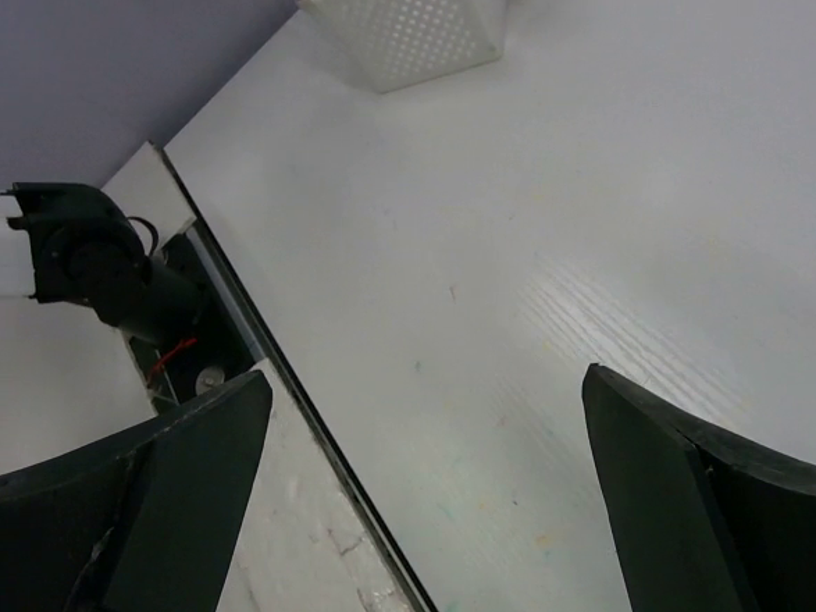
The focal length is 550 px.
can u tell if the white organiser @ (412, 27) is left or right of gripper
I'm going with left.
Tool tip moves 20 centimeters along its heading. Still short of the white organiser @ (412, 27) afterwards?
yes
